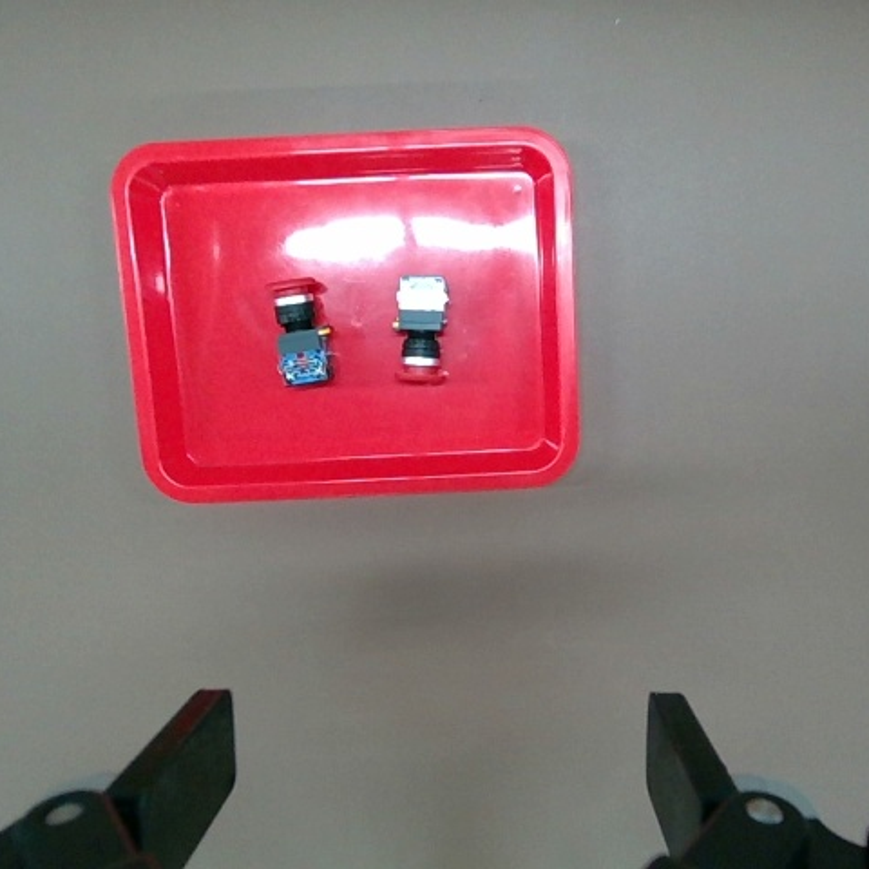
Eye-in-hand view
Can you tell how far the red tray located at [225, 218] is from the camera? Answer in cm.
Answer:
That's 52.8 cm.
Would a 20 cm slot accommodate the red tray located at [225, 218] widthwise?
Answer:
no
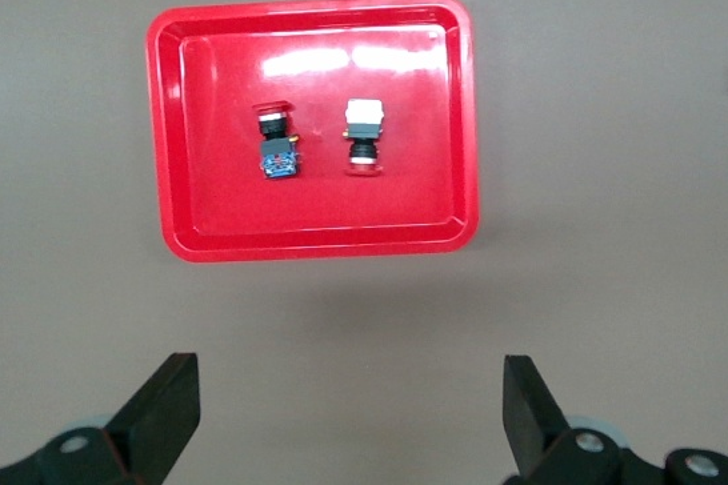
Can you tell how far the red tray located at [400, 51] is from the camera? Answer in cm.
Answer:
That's 54.5 cm.
